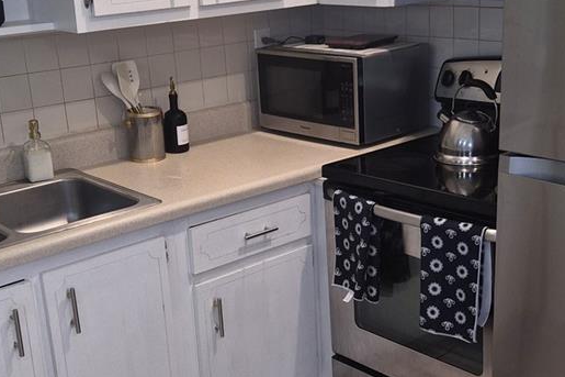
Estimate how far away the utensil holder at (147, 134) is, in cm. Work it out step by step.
Opposite edges: (144, 106), (144, 163)
Physical size: about 19.8 cm
Size in pixels = 163 - 106 = 57 px
Focal length: about 870 px
Depth = focal length * physical size / size in pixels = 870 * 19.8 / 57 = 302.2 cm
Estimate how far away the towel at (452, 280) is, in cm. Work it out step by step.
Opposite edges: (457, 221), (455, 340)
Physical size: about 33.4 cm
Size in pixels = sqrt((457 - 455)^2 + (340 - 221)^2) = 119 px
Depth = focal length * physical size / size in pixels = 870 * 33.4 / 119 = 244.2 cm
